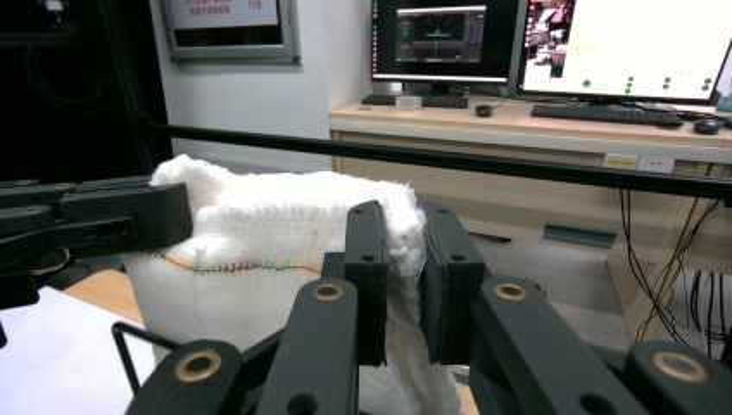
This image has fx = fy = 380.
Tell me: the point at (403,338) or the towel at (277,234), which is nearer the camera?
The point at (403,338).

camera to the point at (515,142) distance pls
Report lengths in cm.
Around 120.6 centimetres.

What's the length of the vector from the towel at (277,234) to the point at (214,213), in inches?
Around 1.3 inches.

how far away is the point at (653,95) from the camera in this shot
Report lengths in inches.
Around 50.3 inches.

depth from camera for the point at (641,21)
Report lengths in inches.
Around 48.1 inches.

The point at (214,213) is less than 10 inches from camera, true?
Yep.

